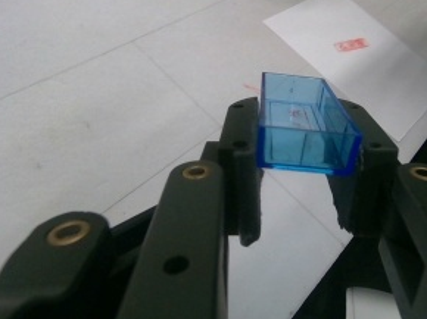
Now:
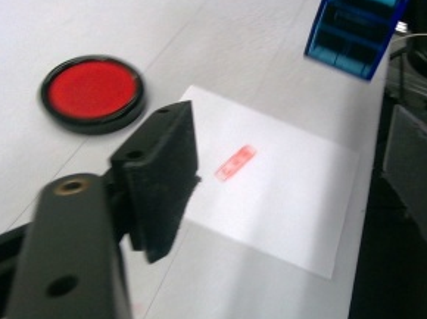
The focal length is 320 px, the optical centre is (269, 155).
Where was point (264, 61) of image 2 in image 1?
out of view
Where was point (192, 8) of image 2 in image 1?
out of view
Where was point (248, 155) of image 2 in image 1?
[361, 44]
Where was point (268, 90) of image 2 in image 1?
[391, 13]
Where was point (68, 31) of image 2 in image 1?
out of view
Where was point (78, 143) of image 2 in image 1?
out of view
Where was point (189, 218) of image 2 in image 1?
[307, 60]
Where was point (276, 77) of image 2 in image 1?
[400, 7]
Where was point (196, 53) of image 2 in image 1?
out of view
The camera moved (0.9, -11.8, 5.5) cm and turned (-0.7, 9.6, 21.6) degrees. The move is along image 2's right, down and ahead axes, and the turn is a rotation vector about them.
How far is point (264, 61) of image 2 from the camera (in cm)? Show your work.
Match in image 1: out of view, so can't triangulate
Depth ≈ 29.5 cm
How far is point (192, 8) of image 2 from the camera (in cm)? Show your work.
Match in image 1: out of view, so can't triangulate
Depth ≈ 31.8 cm
